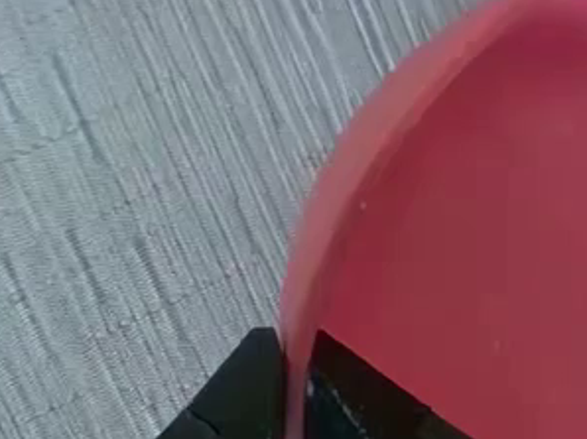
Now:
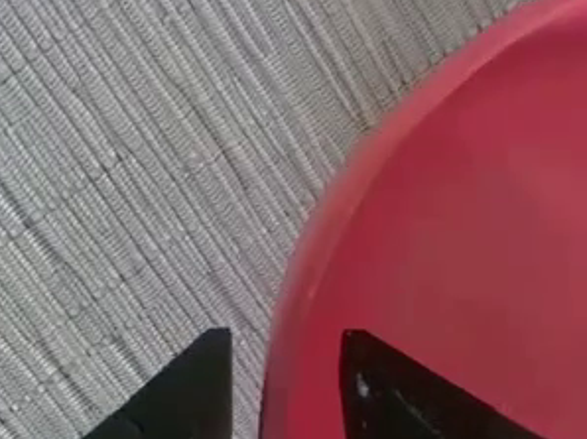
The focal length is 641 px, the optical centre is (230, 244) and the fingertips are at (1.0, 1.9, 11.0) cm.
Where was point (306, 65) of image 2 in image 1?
[348, 30]
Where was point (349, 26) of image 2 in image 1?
[392, 4]
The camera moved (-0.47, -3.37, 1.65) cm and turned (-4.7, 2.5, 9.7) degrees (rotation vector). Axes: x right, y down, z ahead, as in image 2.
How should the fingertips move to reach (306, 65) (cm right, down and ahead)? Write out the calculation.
Match in image 1: (348, 30)
Lens distortion: small
Corrected for the turn = (348, 30) rotated by (4.7, -2.5, -9.7) degrees = (280, -44)
Parallax in y = -44 − 65 = -109 px
Pixels from centre = -44 − 244 = -288 px
Depth = (focal length × move down − pixels from centre × move ahead) ÷ parallax = (641 × (-3.37) − (-288) × 1.65) ÷ (-109) = (-2160.17 − (-475.2)) ÷ (-109) = -1684.97 ÷ (-109) = 15.5 cm
Right of the camera = (x − centre x) × depth ÷ focal length = (306 − 230) × 15.5 ÷ 641 = 1.8 cm
Down from the camera = (y − centre y) × depth ÷ focal length = (65 − 244) × 15.5 ÷ 641 = -4.3 cm
Offset = (right, down, depth) − fingertips = (1.8, -4.3, 15.5) − (1.0, 1.9, 11.0) = (0.8, -6.2, 4.5) cm
Between the fingers? no
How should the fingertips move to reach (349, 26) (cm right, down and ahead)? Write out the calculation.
Match in image 1: (392, 4)
Lens distortion: small
Corrected for the turn = (392, 4) rotated by (4.7, -2.5, -9.7) degrees = (320, -78)
Parallax in y = -78 − 26 = -104 px
Pixels from centre = -78 − 244 = -322 px
Depth = (focal length × move down − pixels from centre × move ahead) ÷ parallax = (641 × (-3.37) − (-322) × 1.65) ÷ (-104) = (-2160.17 − (-531.3)) ÷ (-104) = -1628.87 ÷ (-104) = 15.7 cm
Right of the camera = (x − centre x) × depth ÷ focal length = (349 − 230) × 15.7 ÷ 641 = 2.9 cm
Down from the camera = (y − centre y) × depth ÷ focal length = (26 − 244) × 15.7 ÷ 641 = -5.3 cm
Offset = (right, down, depth) − fingertips = (2.9, -5.3, 15.7) − (1.0, 1.9, 11.0) = (1.9, -7.2, 4.7) cm
Between the fingers? no
